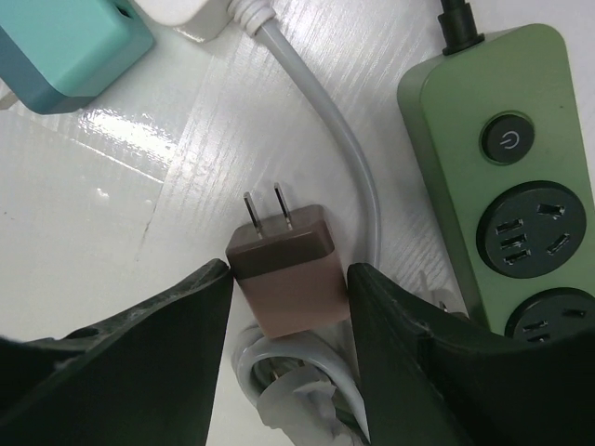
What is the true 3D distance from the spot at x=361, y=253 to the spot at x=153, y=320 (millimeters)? 102mm
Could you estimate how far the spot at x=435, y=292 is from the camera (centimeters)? 16.8cm
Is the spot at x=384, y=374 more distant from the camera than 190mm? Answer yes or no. No
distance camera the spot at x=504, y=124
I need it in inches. 4.4in
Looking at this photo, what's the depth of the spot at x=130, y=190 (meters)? 0.156m
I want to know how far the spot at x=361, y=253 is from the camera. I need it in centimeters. 16.3cm
